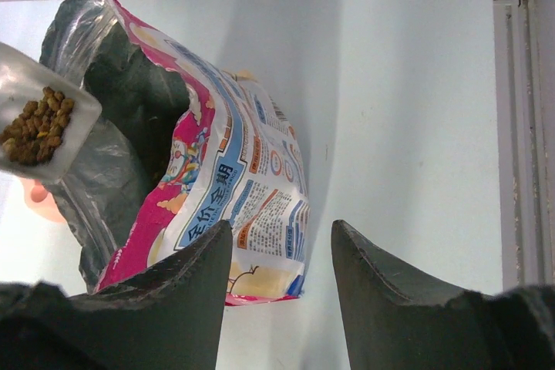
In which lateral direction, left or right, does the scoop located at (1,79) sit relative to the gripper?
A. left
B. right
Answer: A. left
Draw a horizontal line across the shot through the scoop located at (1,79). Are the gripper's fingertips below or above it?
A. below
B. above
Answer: A. below
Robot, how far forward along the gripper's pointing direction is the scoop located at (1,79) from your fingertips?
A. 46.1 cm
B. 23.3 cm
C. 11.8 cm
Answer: C. 11.8 cm
